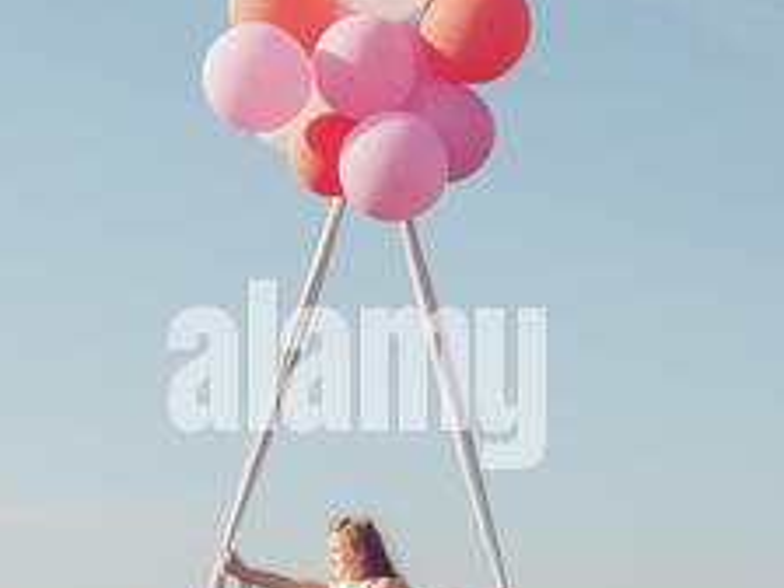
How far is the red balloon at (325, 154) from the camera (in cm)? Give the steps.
Edge pixels: (323, 112), (323, 198)
Physical size ≈ 30.5 cm
Apparent size = 198 - 112 = 86 px
Focal length ≈ 1680 px
Distance = focal length * physical size / apparent size = 1680 * 30.5 / 86 = 595.8 cm
